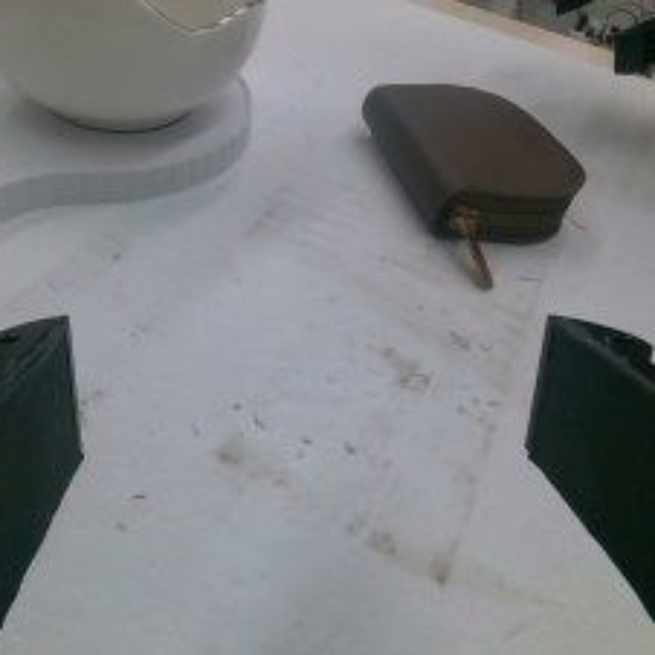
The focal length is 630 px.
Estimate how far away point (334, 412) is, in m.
0.210
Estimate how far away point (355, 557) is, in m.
0.175
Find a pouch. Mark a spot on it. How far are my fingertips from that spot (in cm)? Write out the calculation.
Where the fingertips would meet: at (303, 389), depth ≈ 11.4 cm
Pouch: at (476, 160), depth ≈ 29.1 cm
Forward = object depth − fingertip depth = 29.1 − 11.4 = 17.7 cm
Right of the fingertips ≈ 9.6 cm
Down from the fingertips ≈ -9.4 cm
Straight-line distance = √(forward² + right² + down²) = √(17.7² + 9.6² + (-9.4)²) = 22.2 cm
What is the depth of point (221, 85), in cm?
28.3
